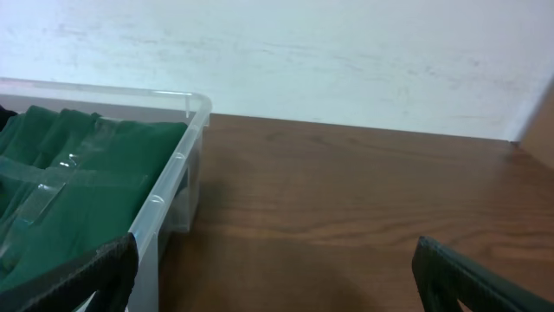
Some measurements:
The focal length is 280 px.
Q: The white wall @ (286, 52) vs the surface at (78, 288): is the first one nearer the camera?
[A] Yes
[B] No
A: [B] No
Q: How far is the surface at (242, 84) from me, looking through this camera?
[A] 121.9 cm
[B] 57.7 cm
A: [B] 57.7 cm
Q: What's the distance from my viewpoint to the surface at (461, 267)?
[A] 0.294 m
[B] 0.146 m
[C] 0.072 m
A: [C] 0.072 m
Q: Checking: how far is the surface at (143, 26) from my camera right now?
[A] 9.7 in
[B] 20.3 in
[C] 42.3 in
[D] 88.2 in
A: [B] 20.3 in
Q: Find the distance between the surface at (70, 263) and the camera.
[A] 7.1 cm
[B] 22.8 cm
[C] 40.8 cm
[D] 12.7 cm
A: [A] 7.1 cm
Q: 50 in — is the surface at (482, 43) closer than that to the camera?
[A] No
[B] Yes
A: [B] Yes
